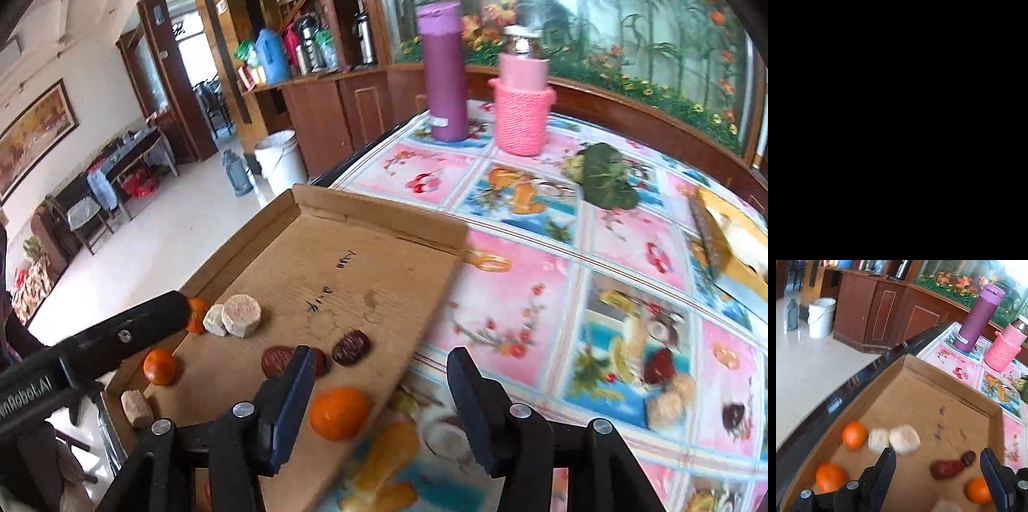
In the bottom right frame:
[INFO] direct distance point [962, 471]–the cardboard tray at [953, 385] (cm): 15.7
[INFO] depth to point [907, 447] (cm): 18.7
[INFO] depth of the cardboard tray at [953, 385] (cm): 29.7
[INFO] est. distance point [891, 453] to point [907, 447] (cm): 8.0
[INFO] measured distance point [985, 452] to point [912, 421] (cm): 16.2
